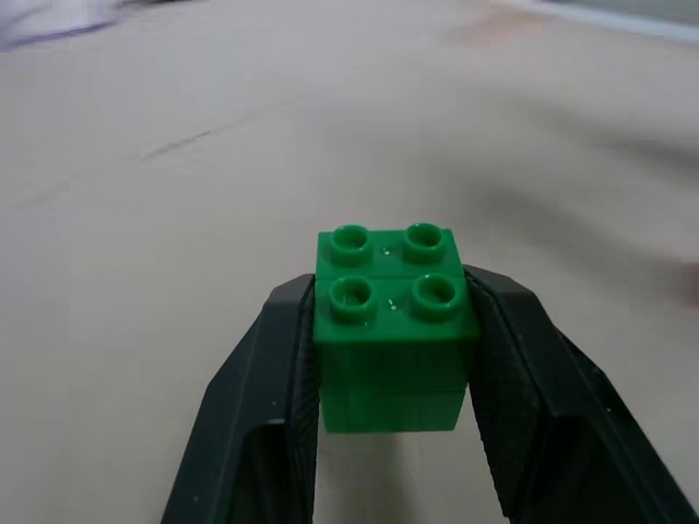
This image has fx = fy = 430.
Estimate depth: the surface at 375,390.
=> 8.7 centimeters.
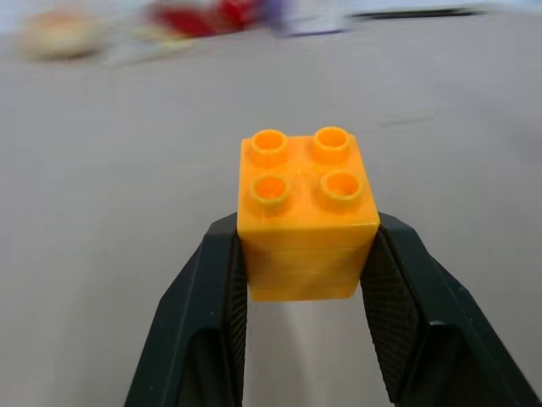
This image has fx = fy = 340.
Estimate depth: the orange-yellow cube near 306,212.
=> 7.7 centimeters.
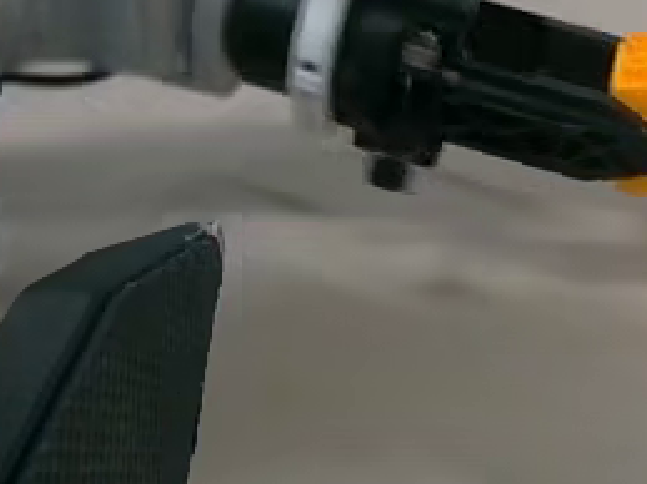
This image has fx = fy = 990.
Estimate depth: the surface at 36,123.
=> 42.1 centimeters.
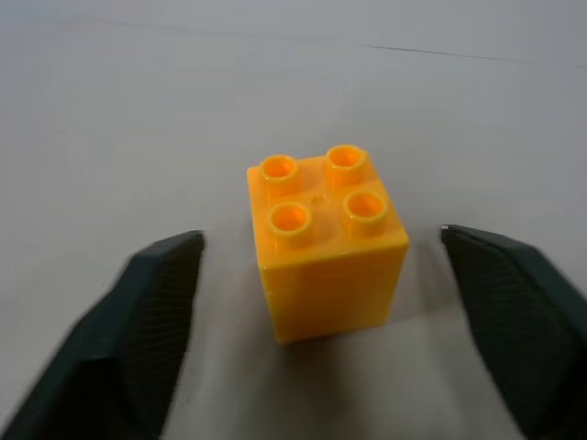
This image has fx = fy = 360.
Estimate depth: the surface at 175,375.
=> 7.5 centimeters.
